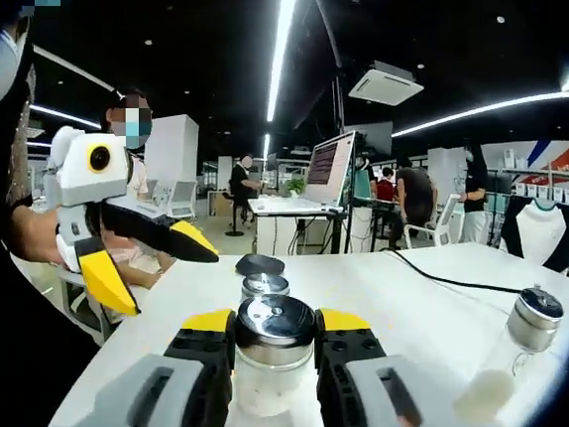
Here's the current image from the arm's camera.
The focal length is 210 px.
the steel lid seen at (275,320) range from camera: 10.1 cm.
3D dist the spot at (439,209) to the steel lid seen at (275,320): 381.6 cm.
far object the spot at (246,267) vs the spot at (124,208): The spot at (246,267).
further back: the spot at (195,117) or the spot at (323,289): The spot at (195,117).
